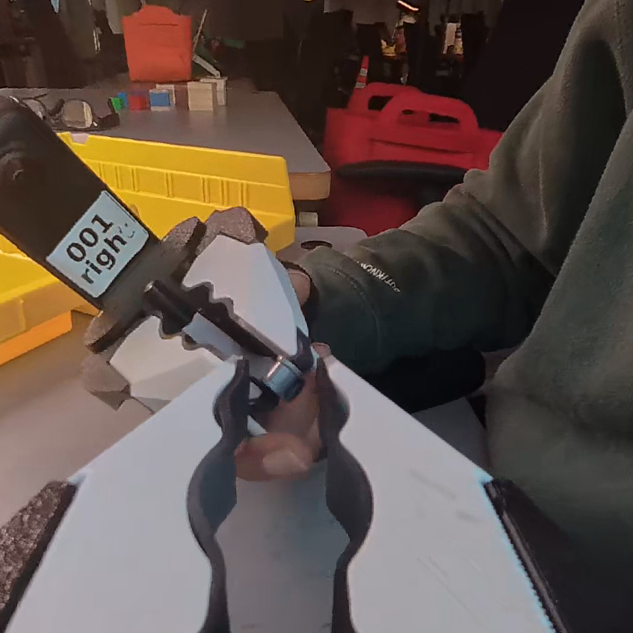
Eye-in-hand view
1. Camera-to-point at (x=542, y=474) range?
(A) 270 mm (B) 471 mm (C) 154 mm (D) 824 mm
(A)
2. how far is the point at (x=386, y=428) from the point at (x=444, y=568) in real life
(A) 23 mm (B) 72 mm (C) 50 mm (D) 34 mm
(D)
3. Estimate the camera's range to the point at (x=444, y=568).
(A) 124 mm (B) 76 mm (C) 201 mm (D) 47 mm
(B)
4. Tell me if the point at (x=208, y=237) is nearer to the camera than 360 mm.
(A) No (B) Yes
(B)
5. Where along the depth axis is the point at (x=284, y=566), counting from the camera?
(A) 162 mm (B) 256 mm (C) 404 mm
(B)
6. The point at (x=183, y=28) vs the point at (x=235, y=593): is the first one farther from the camera?
(A) No (B) Yes
(B)
7. Tell me how far into the scene the point at (x=386, y=428) sits, measured from the camera.
(A) 107 mm (B) 75 mm
(A)
